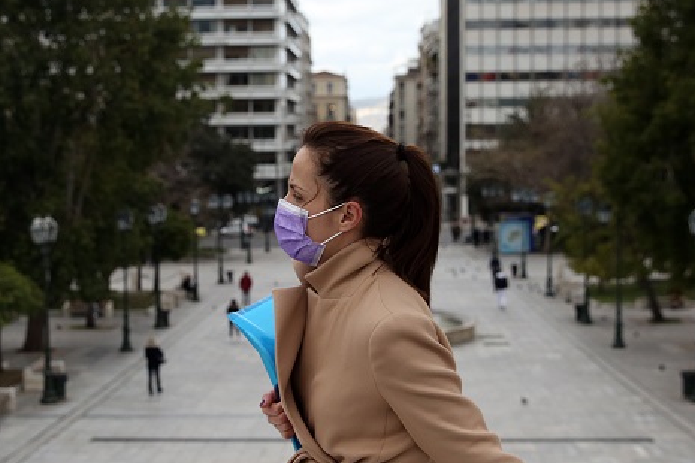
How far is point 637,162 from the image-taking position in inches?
1009

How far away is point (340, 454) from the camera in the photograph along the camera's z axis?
2543 millimetres

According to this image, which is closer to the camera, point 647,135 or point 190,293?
point 647,135

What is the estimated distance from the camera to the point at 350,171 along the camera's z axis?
103 inches

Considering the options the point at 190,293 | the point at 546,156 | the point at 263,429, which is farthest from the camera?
the point at 546,156

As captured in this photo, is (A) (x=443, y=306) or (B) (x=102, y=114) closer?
(B) (x=102, y=114)

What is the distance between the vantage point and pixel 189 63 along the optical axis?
27068 mm

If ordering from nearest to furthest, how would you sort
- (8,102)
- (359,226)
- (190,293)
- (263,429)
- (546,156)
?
(359,226) → (263,429) → (8,102) → (190,293) → (546,156)

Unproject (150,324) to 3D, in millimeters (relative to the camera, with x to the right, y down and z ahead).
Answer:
(-5651, 2674, 32232)

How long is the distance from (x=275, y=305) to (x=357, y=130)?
1.49 feet

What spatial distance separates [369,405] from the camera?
2.48 meters

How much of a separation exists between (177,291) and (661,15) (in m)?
19.2

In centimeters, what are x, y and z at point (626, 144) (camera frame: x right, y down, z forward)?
(625, -195, 2563)

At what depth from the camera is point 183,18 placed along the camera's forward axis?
84.4ft

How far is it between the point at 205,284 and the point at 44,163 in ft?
64.4

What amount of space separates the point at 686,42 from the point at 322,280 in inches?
939

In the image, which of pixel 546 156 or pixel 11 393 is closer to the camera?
pixel 11 393

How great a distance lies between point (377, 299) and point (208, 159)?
191 ft

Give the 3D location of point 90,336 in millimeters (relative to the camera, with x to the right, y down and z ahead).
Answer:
(-6932, 2840, 30293)

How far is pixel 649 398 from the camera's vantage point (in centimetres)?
2138

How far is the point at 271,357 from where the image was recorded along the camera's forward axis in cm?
267

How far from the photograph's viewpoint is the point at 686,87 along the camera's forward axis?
79.6ft

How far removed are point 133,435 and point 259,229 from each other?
5593 cm
